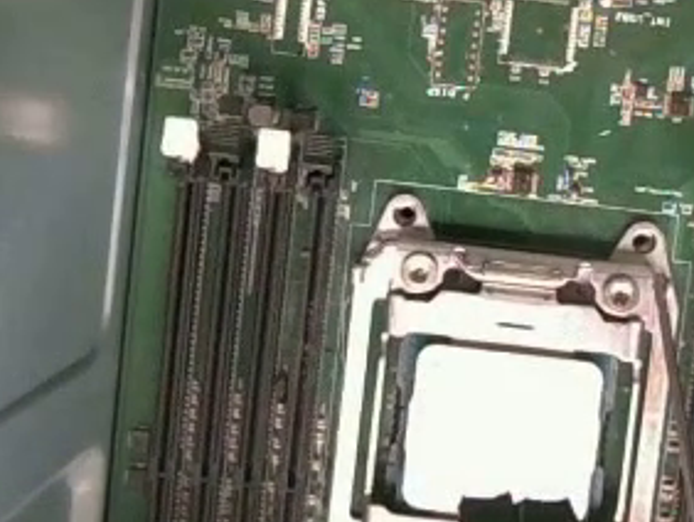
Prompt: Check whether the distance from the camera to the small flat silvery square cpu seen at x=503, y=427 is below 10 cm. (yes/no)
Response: No.

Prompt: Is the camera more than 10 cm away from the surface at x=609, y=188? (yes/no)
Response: Yes.

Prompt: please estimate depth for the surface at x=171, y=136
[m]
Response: 0.216 m.

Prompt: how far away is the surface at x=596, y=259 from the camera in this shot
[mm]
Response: 226 mm.

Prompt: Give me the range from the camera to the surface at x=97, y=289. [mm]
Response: 229 mm.

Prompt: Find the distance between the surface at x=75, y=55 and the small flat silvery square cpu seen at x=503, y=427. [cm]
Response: 12.4 cm.

